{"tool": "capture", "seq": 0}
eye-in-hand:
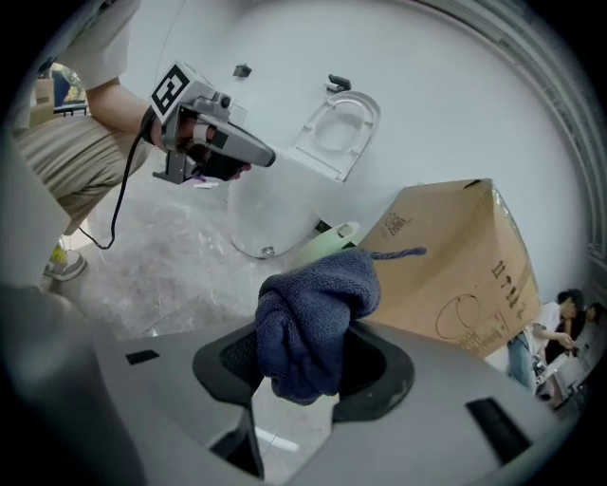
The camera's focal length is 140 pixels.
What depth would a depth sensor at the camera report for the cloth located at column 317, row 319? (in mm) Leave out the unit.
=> 67
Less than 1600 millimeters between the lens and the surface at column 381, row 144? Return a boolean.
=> True
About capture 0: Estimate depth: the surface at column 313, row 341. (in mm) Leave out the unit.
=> 67
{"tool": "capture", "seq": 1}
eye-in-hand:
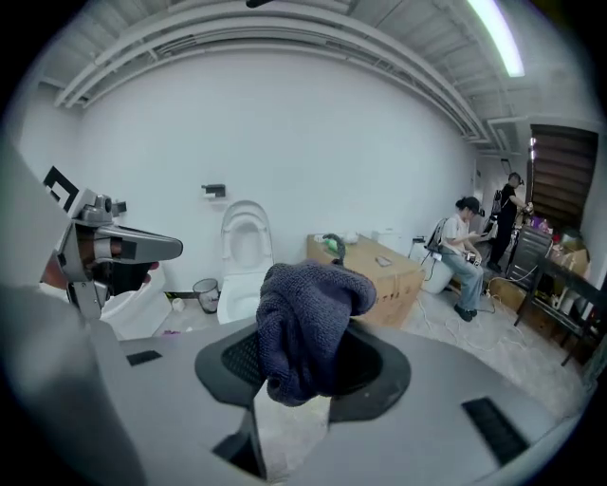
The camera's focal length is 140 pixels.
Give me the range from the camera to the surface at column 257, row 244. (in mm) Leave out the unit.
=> 1022
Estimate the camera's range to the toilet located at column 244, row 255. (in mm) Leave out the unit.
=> 997
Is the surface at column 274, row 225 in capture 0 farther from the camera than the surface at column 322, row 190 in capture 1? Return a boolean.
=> False
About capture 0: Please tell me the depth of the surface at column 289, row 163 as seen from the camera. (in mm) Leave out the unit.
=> 358
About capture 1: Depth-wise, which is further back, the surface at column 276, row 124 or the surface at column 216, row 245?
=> surface at column 216, row 245
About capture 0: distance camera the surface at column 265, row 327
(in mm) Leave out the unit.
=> 70
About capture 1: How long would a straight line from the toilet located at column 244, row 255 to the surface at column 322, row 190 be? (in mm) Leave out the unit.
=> 849
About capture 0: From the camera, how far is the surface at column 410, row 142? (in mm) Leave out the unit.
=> 706
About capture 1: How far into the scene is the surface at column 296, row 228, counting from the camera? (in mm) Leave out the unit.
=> 1284
